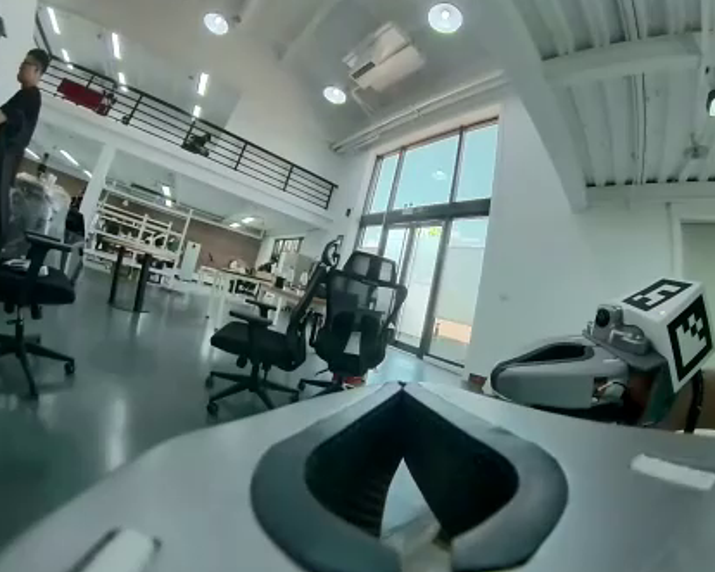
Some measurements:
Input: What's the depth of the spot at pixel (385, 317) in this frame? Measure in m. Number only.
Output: 1.72
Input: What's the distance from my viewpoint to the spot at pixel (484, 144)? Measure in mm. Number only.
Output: 3822
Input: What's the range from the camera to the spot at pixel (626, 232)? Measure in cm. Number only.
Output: 187
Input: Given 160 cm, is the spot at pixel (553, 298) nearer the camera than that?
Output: no
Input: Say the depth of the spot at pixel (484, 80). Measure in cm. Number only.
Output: 309
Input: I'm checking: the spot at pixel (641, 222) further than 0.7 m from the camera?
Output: yes
